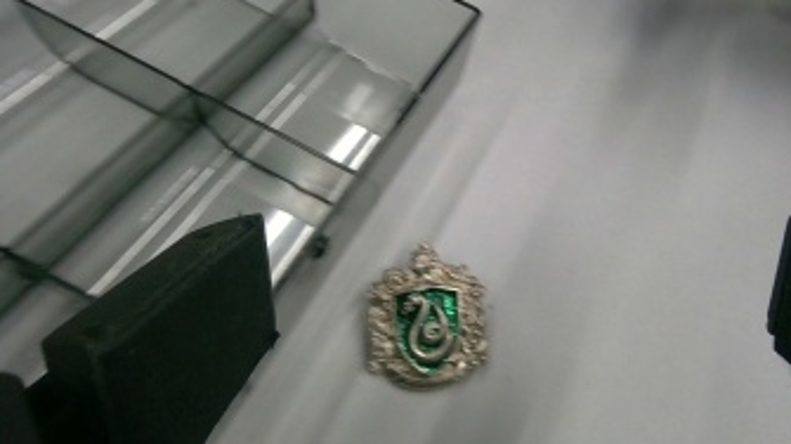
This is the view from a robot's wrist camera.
Is the metal crest badge at (428, 310)'s width under 10 mm? True or false?
Answer:
false
